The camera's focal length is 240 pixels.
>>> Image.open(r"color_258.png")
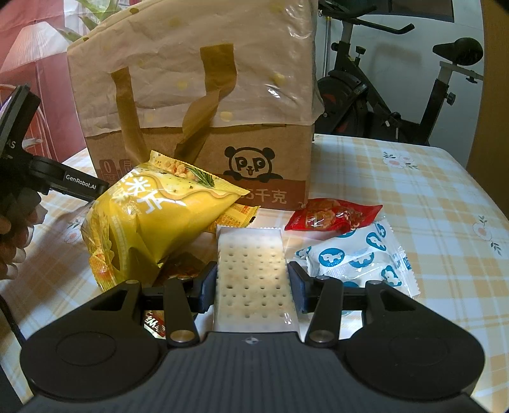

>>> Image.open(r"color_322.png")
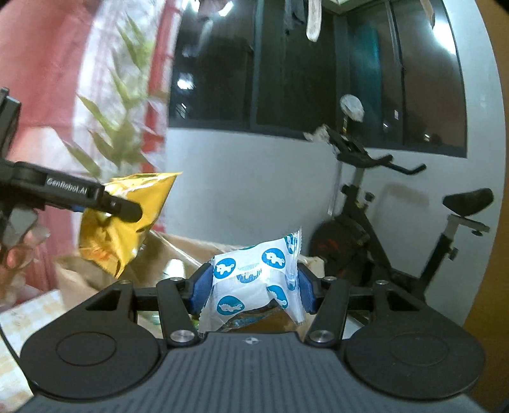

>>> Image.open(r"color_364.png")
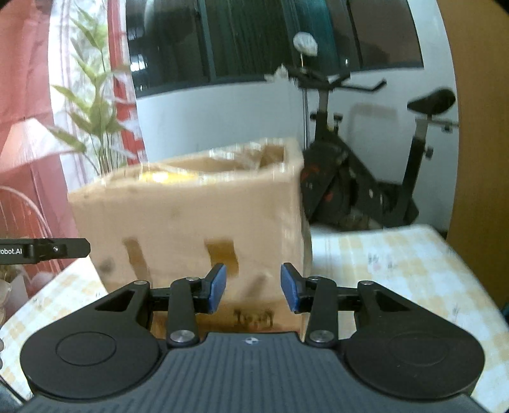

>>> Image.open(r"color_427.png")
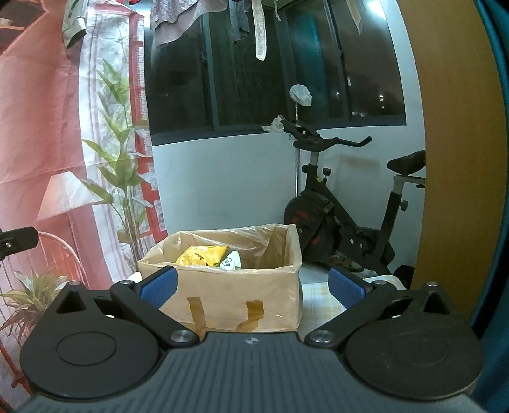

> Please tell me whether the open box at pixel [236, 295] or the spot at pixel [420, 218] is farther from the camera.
the spot at pixel [420, 218]
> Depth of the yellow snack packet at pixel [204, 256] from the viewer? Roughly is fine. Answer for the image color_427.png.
48cm
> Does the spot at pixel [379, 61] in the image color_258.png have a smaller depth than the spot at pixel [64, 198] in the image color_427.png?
nope
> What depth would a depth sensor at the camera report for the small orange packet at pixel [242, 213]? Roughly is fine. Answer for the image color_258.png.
23cm
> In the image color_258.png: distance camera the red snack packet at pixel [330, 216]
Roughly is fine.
21cm
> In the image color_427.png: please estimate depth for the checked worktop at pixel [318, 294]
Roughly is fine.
62cm
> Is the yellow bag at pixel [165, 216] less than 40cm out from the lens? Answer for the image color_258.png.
yep
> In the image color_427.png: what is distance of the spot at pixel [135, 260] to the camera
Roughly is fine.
89cm
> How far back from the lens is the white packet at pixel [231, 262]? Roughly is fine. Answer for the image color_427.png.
50cm
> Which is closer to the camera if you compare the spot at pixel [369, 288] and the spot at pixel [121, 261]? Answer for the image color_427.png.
the spot at pixel [369, 288]
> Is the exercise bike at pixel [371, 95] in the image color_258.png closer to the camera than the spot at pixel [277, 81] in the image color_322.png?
yep
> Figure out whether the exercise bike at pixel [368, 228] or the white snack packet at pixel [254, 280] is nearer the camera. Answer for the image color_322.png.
the white snack packet
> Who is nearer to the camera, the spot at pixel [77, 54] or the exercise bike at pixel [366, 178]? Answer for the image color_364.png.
the spot at pixel [77, 54]
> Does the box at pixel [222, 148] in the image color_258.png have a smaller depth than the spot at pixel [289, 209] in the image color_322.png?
yep
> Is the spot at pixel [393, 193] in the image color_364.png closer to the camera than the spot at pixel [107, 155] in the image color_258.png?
nope
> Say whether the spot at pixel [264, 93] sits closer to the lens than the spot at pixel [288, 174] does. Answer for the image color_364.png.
nope
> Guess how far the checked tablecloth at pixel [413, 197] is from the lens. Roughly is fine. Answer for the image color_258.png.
24cm
